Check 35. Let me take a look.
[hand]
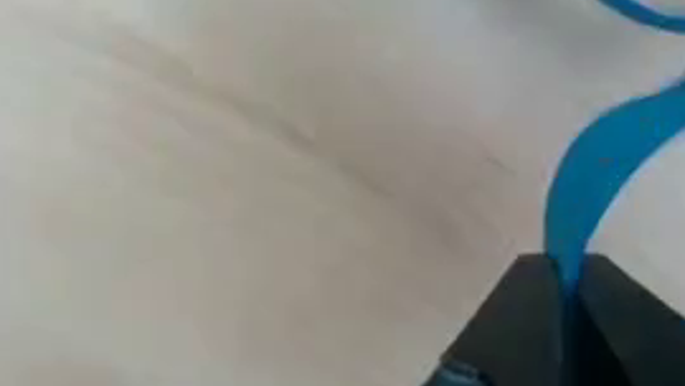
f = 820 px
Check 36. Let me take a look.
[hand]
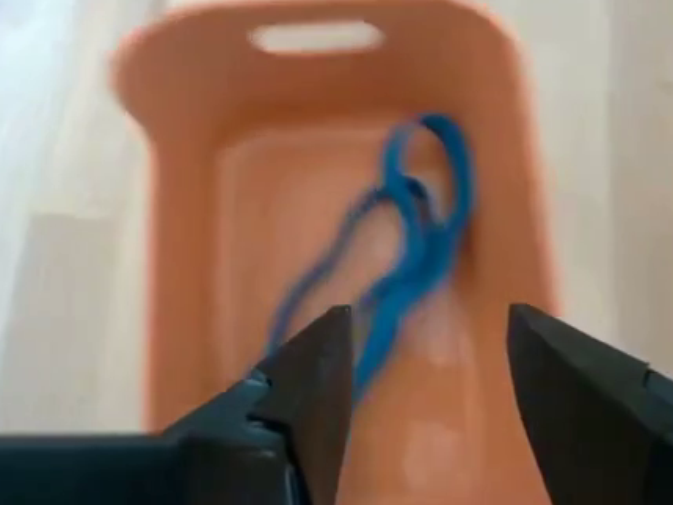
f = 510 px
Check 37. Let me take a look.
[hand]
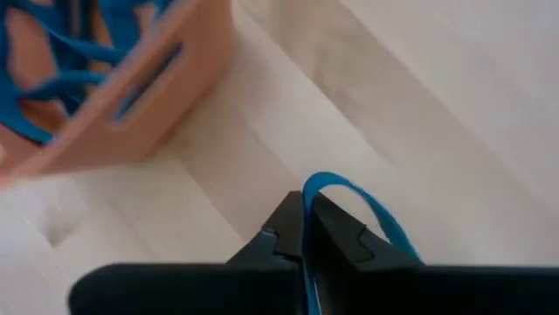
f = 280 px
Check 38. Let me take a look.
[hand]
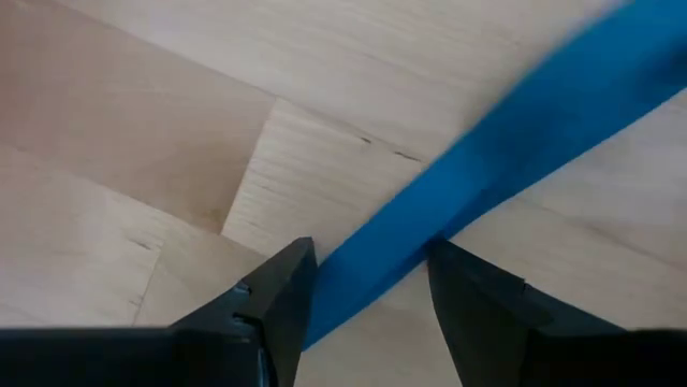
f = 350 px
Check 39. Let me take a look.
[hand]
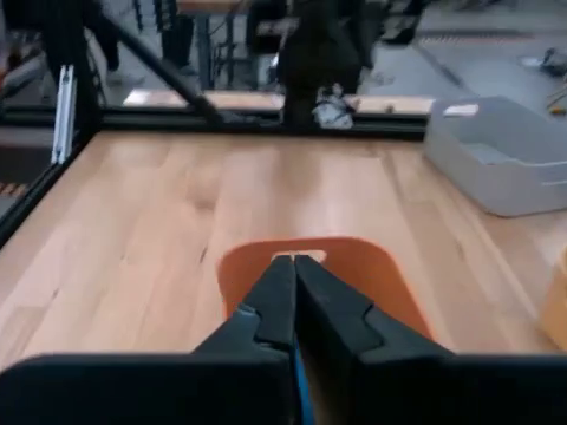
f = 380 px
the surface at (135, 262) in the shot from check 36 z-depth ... 245 millimeters
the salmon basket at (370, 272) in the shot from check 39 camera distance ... 338 millimeters
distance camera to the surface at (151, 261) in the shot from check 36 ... 194 millimeters
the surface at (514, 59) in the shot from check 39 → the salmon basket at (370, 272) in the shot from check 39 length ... 4368 millimeters
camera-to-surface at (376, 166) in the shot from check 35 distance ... 142 millimeters
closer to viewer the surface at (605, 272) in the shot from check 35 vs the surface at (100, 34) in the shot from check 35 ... the surface at (605, 272) in the shot from check 35
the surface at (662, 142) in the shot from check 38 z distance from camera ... 100 millimeters
